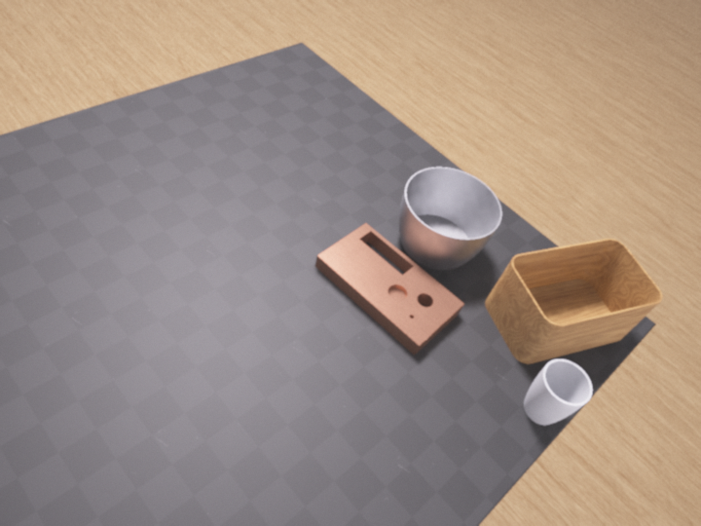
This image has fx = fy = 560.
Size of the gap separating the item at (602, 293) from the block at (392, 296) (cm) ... 3.8
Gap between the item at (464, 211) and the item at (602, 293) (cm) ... 4.0
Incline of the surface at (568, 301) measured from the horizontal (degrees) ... 0
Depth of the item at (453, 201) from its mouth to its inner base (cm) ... 7.2
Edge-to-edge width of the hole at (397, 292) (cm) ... 2.3
